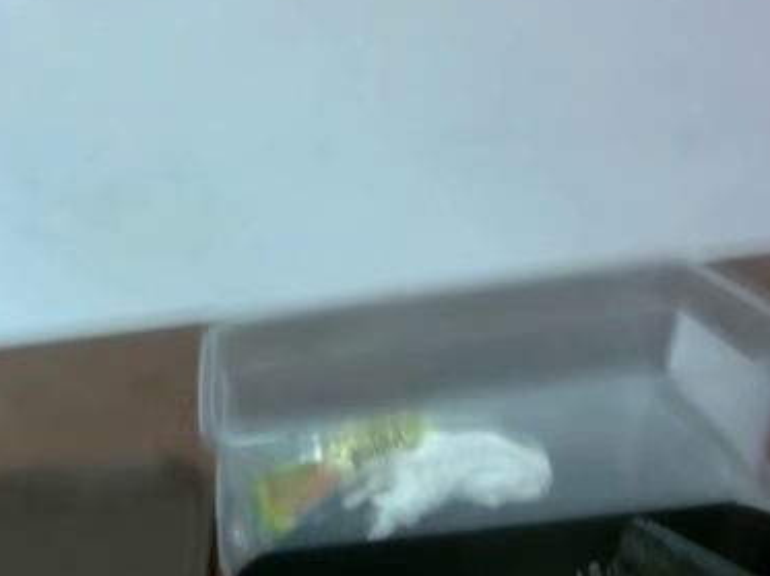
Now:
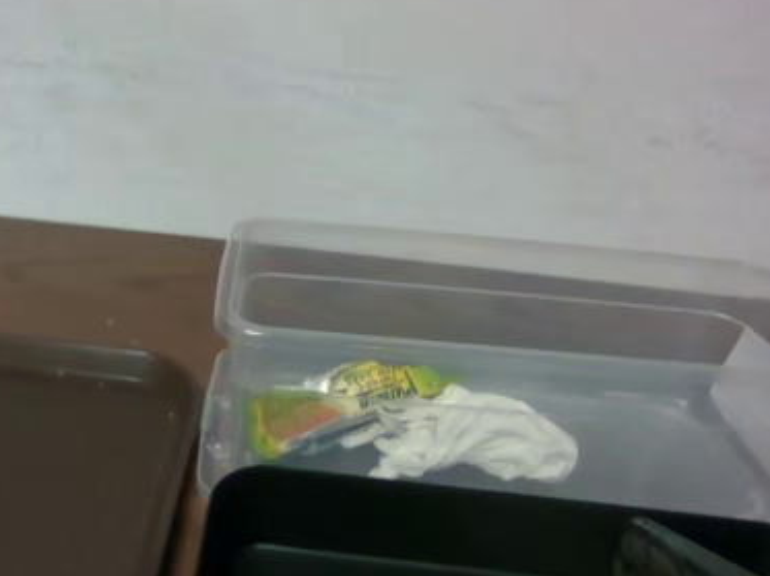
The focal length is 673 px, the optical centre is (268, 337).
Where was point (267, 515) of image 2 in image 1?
out of view
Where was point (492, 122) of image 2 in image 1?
[425, 163]
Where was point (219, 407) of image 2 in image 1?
[229, 497]
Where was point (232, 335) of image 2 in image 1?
[219, 440]
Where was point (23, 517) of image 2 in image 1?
out of view
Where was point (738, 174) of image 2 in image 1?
[662, 154]
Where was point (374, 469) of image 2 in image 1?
[374, 526]
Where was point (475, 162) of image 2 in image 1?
[419, 200]
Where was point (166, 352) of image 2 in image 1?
[175, 450]
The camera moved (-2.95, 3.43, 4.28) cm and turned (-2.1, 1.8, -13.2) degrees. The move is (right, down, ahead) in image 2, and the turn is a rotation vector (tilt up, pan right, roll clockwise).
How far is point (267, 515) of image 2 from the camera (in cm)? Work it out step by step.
In image 1: out of view, so can't triangulate
Depth ≈ 30.6 cm
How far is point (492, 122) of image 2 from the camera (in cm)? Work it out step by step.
In image 1: (425, 163)
Lens distortion: small
Corrected for the turn = (425, 163) rotated by (2.1, -1.8, 13.2) degrees = (443, 176)
Shift in y = 176 − 122 = 54 px
Pixels from centre = 176 − 337 = -161 px
Depth = (focal length × move down − pixels from centre × move ahead) / shift = (673 × 3.43 − (-161) × 4.28) / 54 = (2308.39 − (-689.08)) / 54 = 2997.47 / 54 = 55.5 cm
